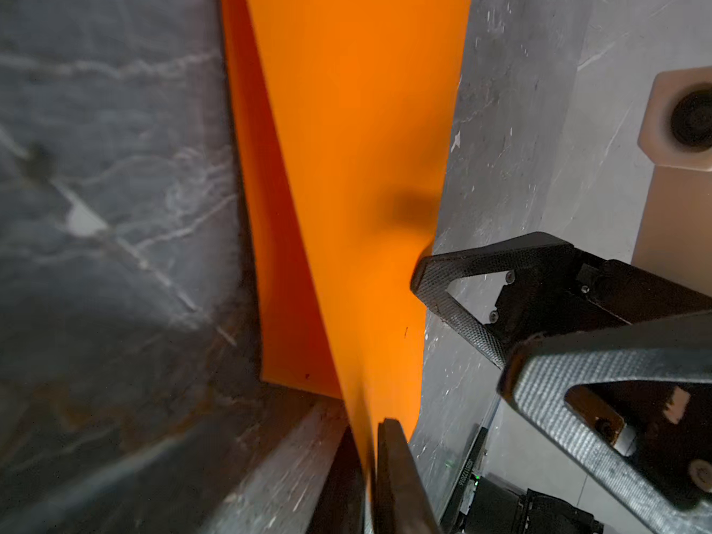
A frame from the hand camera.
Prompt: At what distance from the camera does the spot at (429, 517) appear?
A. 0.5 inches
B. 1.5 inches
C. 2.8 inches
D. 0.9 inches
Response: C.

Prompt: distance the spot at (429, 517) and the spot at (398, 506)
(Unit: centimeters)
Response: 0.6 centimeters

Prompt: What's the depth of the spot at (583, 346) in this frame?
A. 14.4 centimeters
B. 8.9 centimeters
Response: B.

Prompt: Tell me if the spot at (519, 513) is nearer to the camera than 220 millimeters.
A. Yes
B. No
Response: B.

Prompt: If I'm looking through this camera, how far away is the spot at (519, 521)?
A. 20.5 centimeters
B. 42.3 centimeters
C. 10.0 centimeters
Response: B.

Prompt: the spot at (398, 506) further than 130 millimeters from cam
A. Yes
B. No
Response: B.

